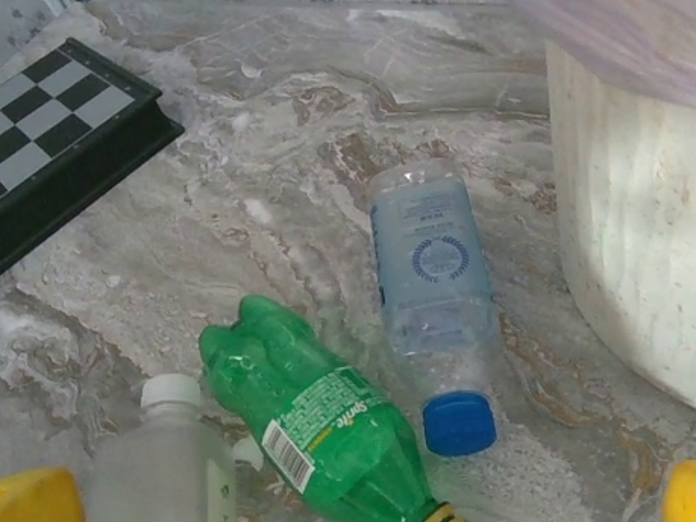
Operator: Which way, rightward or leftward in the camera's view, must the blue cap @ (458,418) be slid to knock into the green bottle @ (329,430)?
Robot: leftward
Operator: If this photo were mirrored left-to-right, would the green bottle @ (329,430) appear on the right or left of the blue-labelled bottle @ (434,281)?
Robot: right
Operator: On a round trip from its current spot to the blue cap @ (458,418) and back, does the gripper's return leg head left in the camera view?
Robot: yes
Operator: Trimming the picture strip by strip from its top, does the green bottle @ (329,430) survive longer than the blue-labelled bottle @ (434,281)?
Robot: yes
